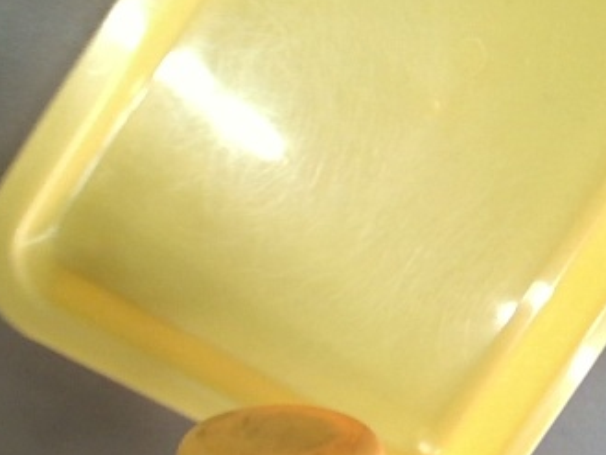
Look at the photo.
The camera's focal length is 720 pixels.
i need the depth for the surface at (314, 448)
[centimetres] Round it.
approximately 14 cm

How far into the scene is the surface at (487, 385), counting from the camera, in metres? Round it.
approximately 0.35 m

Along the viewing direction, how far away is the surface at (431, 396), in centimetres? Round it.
approximately 35 cm

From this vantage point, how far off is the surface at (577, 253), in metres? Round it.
approximately 0.35 m

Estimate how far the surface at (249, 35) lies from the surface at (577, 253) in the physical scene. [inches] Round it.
approximately 8 in

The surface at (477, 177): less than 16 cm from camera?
no

